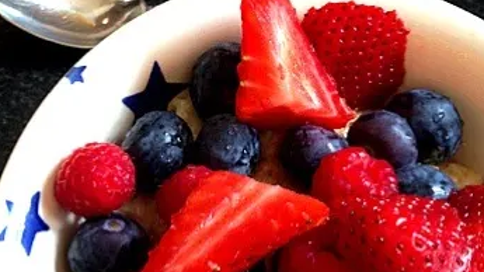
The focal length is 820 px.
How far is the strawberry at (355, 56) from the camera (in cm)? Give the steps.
Edges: (355, 3), (355, 109)
Physical size ~ 2.7 cm
Size in pixels = 109 - 3 = 106 px
Distance = focal length * physical size / size in pixels = 820 * 2.7 / 106 = 20.9 cm
